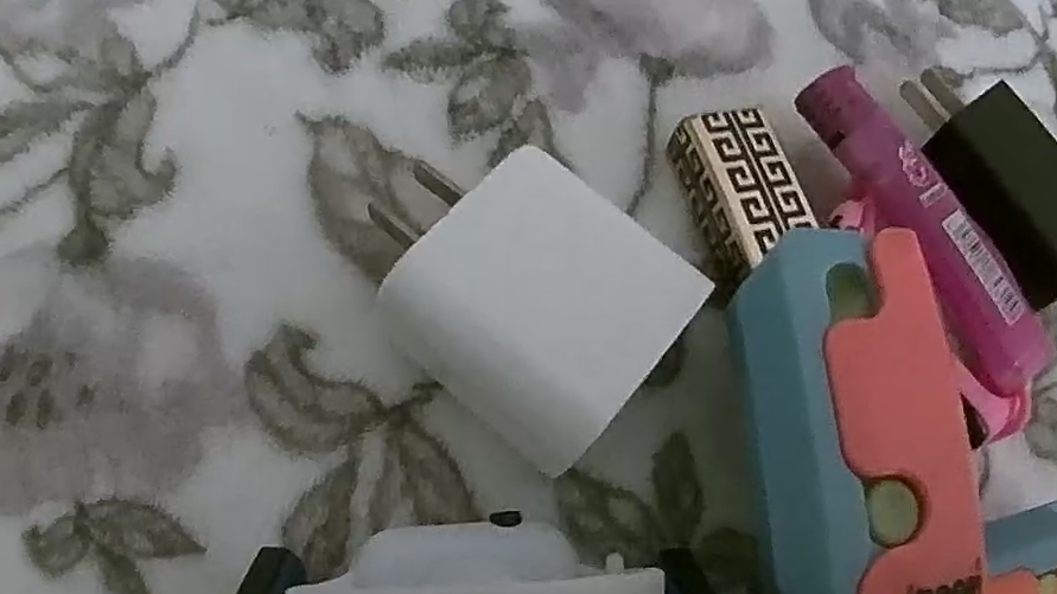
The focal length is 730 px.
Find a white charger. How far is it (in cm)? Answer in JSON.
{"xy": [545, 342], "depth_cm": 11.3}
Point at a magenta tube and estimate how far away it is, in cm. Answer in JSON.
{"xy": [918, 205], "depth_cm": 13.0}
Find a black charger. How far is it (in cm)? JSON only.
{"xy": [1019, 211], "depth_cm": 13.2}
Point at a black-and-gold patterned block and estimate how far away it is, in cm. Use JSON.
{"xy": [746, 187], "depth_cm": 13.7}
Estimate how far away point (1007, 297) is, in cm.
12.3
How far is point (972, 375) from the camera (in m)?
0.129
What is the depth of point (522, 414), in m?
0.114
